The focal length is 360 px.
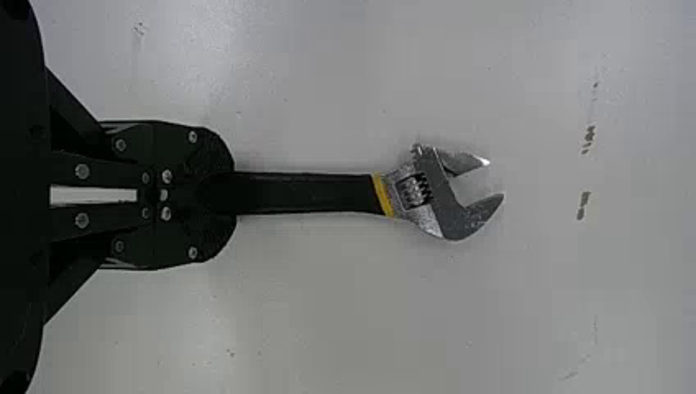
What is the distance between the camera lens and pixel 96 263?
0.121 meters

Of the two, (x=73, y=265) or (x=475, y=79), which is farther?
(x=475, y=79)

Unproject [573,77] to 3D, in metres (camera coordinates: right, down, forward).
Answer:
(0.122, -0.064, 0.191)

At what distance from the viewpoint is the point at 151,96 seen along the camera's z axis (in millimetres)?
191

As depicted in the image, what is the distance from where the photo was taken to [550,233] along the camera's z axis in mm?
196

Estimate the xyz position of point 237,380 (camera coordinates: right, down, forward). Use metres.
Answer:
(-0.063, 0.105, 0.200)

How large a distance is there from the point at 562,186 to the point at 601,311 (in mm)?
75

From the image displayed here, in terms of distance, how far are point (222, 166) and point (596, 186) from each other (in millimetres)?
198

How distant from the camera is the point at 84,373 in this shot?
200mm

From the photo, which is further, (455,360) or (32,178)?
(455,360)

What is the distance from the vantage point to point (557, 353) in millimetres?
200

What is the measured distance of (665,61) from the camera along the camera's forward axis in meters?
0.190

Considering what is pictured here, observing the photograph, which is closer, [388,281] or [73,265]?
[73,265]

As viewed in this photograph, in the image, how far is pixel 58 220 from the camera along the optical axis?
3.97 inches

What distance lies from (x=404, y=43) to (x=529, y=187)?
104 mm

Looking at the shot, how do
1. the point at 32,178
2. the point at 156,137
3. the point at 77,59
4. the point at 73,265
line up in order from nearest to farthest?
the point at 32,178, the point at 73,265, the point at 156,137, the point at 77,59

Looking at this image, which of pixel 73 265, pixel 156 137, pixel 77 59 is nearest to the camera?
pixel 73 265

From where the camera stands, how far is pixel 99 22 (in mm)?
189

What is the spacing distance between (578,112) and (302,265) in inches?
6.78

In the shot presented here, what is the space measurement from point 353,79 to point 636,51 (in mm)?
153

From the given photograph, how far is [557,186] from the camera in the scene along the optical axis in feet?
0.638

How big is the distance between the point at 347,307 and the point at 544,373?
0.118m

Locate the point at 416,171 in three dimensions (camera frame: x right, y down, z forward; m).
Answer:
(0.034, -0.012, 0.179)
